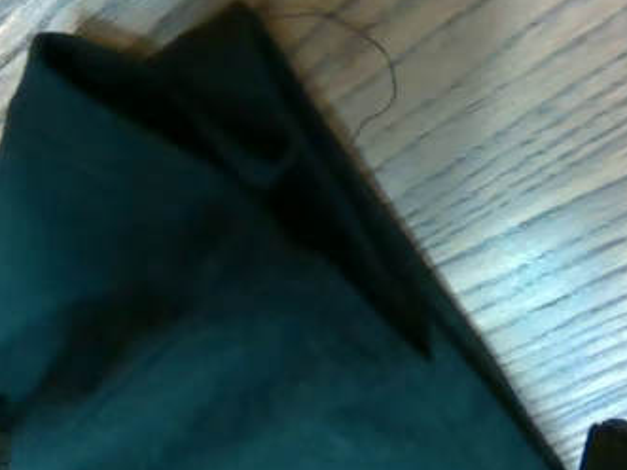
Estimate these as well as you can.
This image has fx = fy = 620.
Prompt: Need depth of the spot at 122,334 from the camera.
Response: Roughly 0.171 meters.

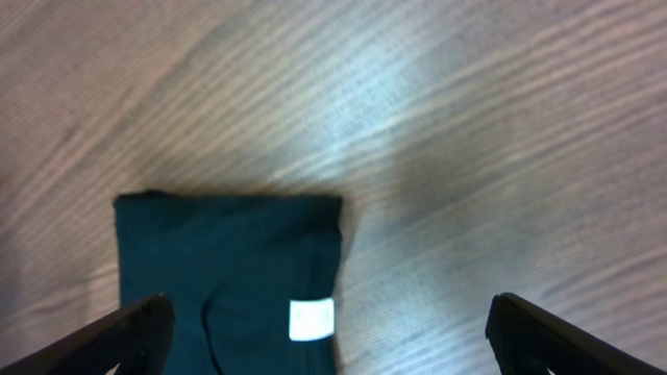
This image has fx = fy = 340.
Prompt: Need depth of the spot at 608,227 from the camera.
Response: Roughly 0.228 meters.

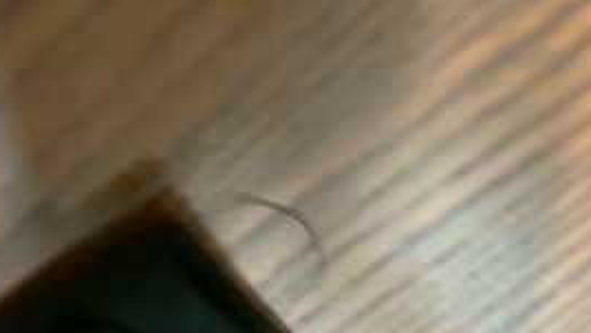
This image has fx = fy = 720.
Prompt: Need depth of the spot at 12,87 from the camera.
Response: Roughly 0.145 meters.

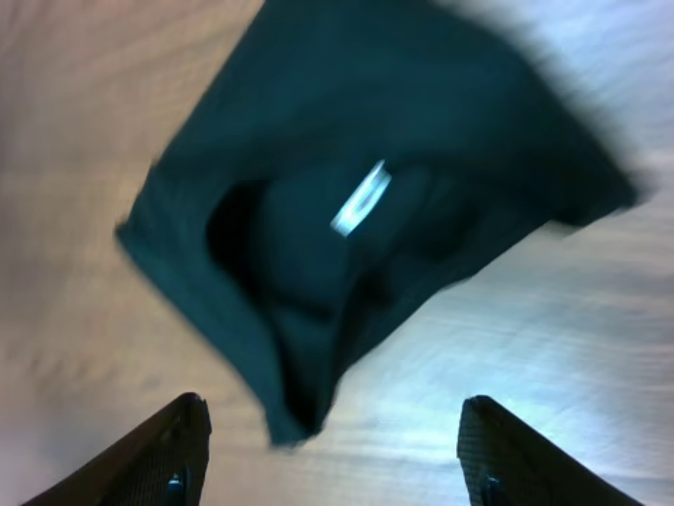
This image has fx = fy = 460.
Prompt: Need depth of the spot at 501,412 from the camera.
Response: Roughly 0.081 meters.

